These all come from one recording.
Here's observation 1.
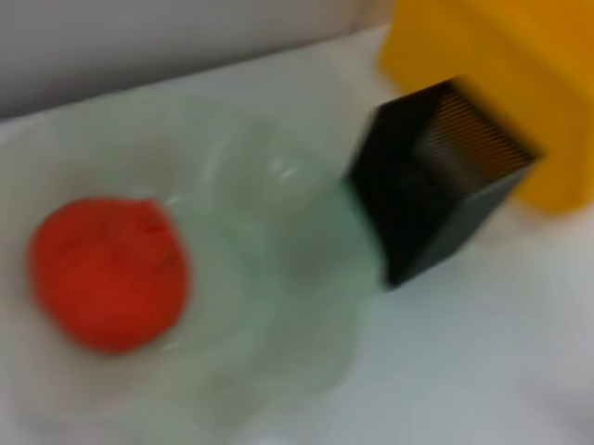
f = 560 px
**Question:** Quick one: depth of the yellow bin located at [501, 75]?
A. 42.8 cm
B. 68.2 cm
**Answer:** A.

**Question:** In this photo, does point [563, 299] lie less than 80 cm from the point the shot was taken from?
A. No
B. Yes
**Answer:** B.

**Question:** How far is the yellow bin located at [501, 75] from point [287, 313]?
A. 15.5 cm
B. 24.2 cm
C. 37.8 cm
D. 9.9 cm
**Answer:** B.

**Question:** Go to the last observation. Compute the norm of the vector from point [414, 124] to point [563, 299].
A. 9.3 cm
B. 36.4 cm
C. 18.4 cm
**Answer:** C.

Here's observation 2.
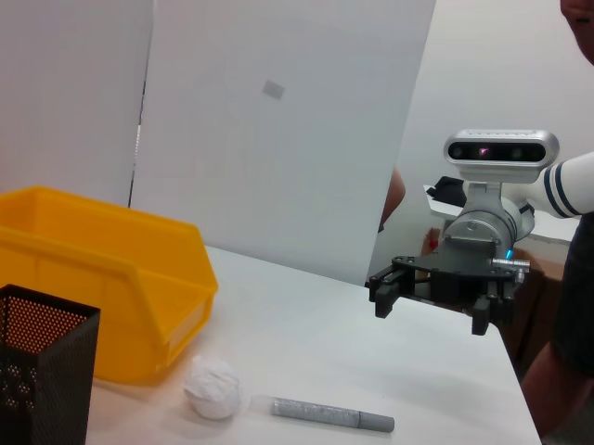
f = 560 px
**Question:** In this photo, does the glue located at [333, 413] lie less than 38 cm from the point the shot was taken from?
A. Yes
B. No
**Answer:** B.

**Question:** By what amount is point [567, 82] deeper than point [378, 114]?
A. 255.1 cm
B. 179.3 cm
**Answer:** B.

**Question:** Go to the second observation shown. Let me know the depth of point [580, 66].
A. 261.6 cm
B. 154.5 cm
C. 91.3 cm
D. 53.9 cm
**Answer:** A.

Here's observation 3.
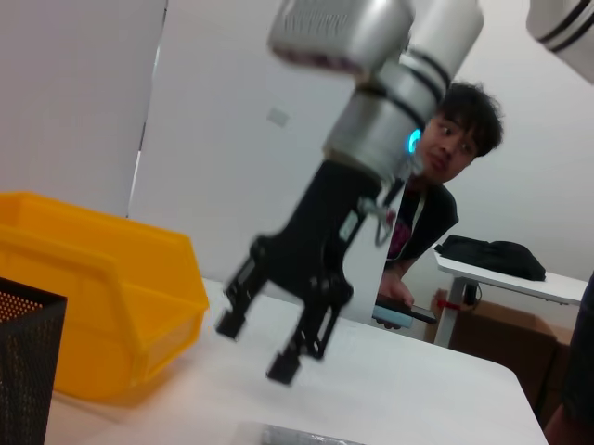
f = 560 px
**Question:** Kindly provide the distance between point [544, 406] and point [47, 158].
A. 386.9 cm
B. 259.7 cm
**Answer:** B.

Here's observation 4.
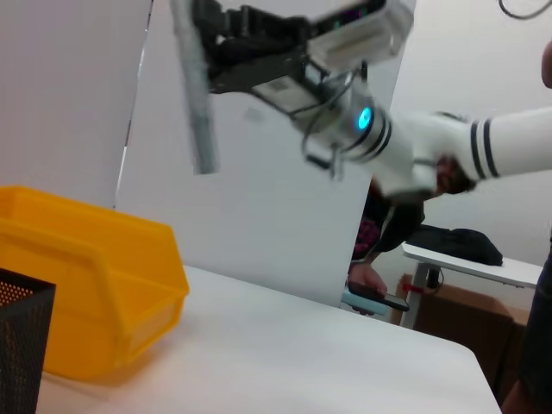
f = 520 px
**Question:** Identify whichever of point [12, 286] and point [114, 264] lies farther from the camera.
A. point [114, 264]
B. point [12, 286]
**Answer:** A.

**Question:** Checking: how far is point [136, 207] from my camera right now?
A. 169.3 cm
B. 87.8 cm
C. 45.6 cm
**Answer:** B.

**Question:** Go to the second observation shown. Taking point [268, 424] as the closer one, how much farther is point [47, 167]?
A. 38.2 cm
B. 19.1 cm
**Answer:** B.

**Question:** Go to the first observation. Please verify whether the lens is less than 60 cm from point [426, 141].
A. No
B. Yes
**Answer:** B.

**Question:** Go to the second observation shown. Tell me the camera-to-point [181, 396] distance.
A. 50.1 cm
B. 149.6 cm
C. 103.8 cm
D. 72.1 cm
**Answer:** A.

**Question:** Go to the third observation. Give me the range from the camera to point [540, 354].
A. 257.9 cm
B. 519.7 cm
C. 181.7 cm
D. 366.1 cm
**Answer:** A.

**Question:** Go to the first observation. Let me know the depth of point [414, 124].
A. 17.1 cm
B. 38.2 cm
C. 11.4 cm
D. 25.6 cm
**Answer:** B.

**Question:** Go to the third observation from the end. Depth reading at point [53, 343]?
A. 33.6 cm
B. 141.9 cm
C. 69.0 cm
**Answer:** A.

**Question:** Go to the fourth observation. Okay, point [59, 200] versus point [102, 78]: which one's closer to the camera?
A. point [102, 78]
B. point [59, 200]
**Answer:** B.

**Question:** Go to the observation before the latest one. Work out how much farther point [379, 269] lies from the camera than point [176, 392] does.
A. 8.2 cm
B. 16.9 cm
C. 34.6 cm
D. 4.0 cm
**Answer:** C.

